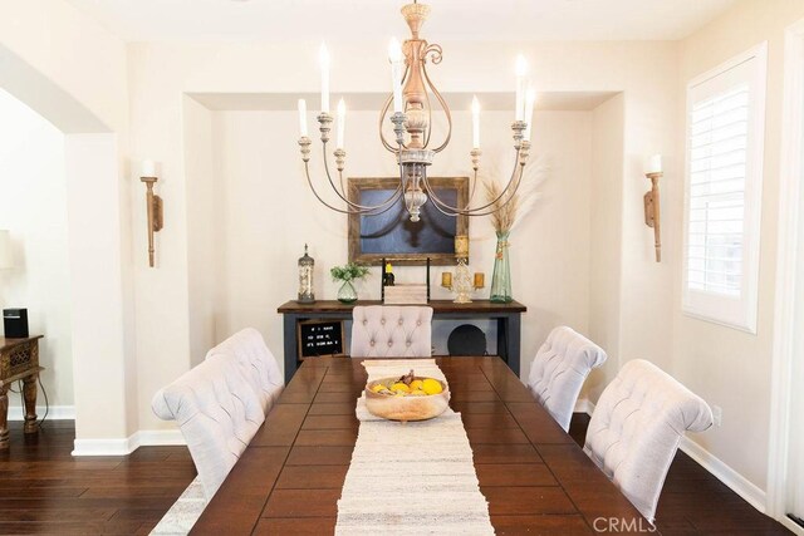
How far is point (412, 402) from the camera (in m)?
1.82
